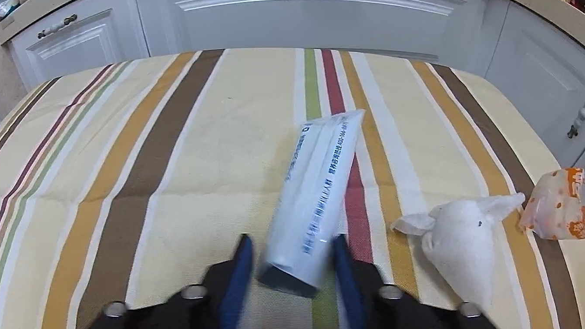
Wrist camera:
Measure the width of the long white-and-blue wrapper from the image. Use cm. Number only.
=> 3
